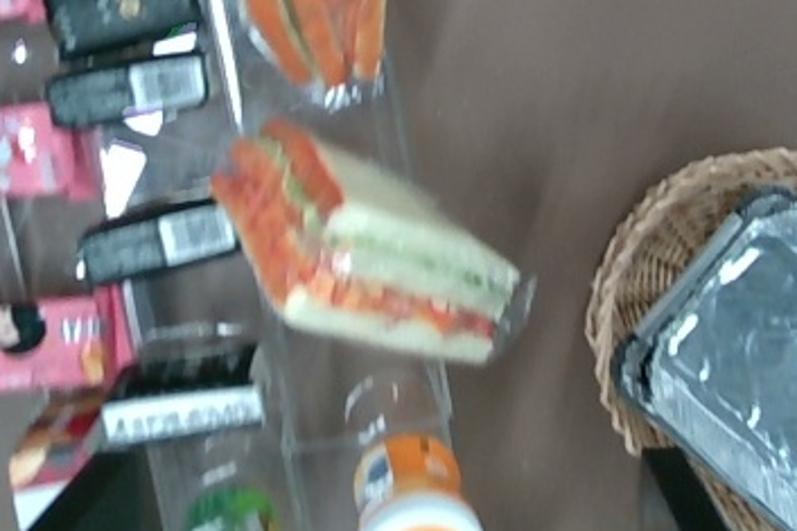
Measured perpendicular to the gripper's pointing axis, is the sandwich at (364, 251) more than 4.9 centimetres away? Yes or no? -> no
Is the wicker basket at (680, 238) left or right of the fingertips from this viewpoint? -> right
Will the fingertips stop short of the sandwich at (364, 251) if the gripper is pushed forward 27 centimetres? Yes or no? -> no
